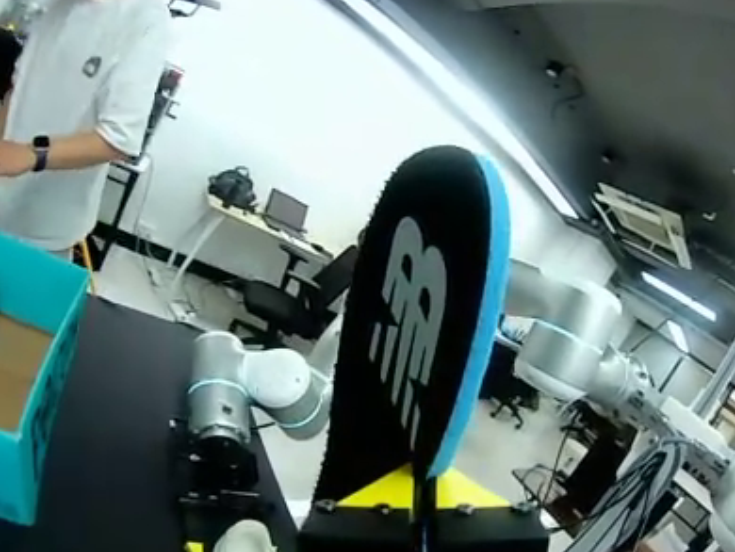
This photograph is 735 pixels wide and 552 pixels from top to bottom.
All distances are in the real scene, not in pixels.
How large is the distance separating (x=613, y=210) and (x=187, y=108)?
4581 mm

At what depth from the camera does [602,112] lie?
11.978 feet

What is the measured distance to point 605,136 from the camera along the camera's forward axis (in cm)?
402.1

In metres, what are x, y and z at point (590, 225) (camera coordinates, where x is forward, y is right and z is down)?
(4.835, 3.030, -0.782)

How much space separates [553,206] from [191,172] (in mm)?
4405

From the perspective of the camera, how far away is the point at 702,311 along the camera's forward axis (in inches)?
169.43

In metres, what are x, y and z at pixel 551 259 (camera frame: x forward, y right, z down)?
(5.309, 2.629, -0.295)

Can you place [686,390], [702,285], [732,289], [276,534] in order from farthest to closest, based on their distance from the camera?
[686,390]
[702,285]
[732,289]
[276,534]

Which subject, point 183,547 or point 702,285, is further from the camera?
point 702,285

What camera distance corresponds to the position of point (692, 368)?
4787 millimetres

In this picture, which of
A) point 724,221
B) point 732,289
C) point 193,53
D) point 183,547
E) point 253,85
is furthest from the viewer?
point 732,289

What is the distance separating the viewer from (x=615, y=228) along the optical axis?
4420mm

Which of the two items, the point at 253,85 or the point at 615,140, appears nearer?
the point at 253,85

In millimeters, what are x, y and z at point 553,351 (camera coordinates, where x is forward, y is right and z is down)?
(514, 263, 104)

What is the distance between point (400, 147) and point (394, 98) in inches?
19.50

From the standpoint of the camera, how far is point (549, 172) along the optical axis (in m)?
4.06

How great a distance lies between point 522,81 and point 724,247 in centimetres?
341.9

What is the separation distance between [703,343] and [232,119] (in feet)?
23.48

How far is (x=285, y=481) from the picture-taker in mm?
1646

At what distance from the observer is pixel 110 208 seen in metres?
2.80

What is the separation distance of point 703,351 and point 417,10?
6368mm

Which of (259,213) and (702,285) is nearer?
(259,213)

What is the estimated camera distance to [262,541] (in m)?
0.39
